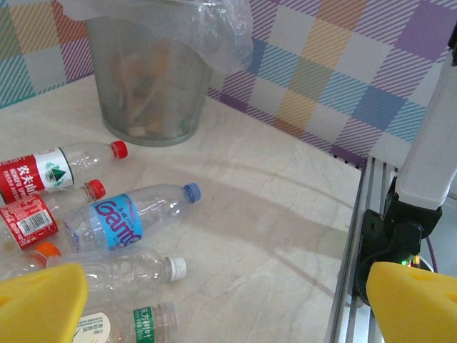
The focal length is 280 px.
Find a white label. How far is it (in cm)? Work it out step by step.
Pixel: (53, 166)
Edge pixels: (48, 151), (59, 187)
Apparent size = √((59 - 48)² + (187 - 151)²) = 38 px
Physical size ≈ 5.7 cm
Depth = focal length · physical size / apparent size = 280 · 5.7 / 38 = 42.0 cm
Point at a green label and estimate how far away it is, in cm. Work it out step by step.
Pixel: (141, 314)
Edge pixels: (135, 326), (153, 324)
Apparent size = √((153 - 135)² + (326 - 324)²) = 18 px
Physical size ≈ 1.8 cm
Depth = focal length · physical size / apparent size = 280 · 1.8 / 18 = 28.0 cm
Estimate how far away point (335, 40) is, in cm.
62.3
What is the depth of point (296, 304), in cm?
40.0
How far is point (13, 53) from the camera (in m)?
0.553
